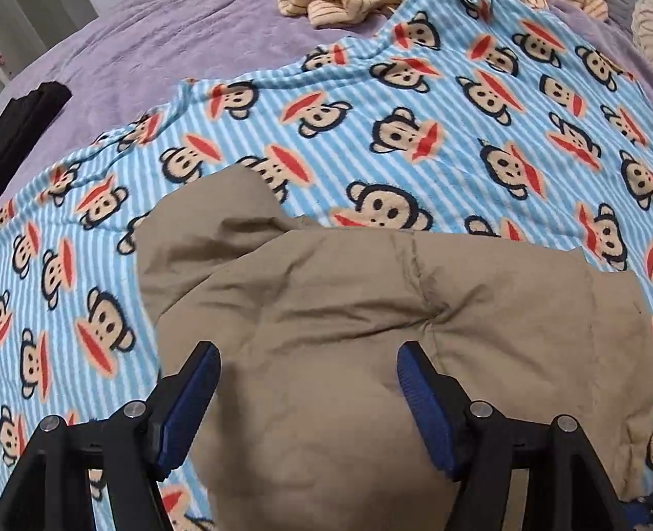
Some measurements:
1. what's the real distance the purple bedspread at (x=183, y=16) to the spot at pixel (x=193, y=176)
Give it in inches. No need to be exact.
approx. 23 in
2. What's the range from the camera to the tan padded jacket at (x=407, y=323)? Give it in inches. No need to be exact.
approx. 5 in
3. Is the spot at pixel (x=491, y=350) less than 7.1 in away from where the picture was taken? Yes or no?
yes
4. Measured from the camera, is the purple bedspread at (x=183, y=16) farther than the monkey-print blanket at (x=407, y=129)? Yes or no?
yes
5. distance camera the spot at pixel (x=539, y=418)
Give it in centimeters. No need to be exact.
approx. 9 cm
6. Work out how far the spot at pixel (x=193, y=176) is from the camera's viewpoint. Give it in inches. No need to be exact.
approx. 12 in
